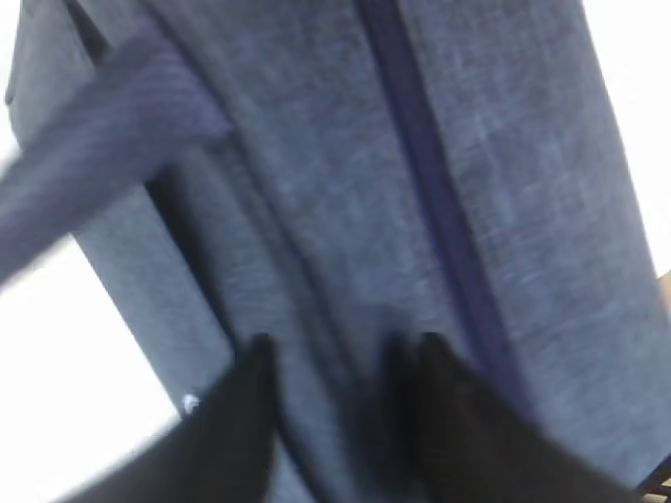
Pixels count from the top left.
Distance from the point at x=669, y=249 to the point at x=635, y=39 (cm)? 17.8
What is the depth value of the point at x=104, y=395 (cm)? 25.8
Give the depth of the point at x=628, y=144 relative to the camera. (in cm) 41.8
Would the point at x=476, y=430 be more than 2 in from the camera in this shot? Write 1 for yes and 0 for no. 1
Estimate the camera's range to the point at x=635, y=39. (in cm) 41.4
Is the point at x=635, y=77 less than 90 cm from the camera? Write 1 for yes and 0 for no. 1
